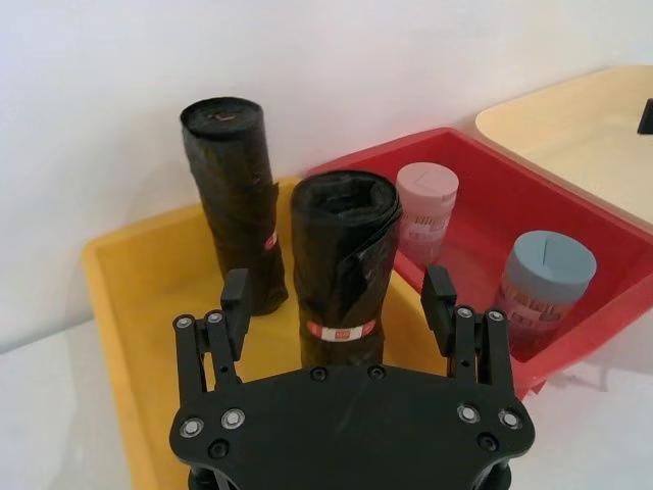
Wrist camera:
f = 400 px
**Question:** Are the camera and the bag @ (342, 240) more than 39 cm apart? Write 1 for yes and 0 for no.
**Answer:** 0

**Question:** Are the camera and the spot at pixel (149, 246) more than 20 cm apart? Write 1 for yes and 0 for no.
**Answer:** 1

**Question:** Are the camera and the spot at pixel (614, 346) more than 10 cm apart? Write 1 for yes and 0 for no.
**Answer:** 1

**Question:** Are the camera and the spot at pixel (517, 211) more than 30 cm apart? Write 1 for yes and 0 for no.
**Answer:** 1

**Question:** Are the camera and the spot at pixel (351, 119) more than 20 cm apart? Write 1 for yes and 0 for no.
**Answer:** 1

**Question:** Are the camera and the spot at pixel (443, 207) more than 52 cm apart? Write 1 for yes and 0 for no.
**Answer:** 0

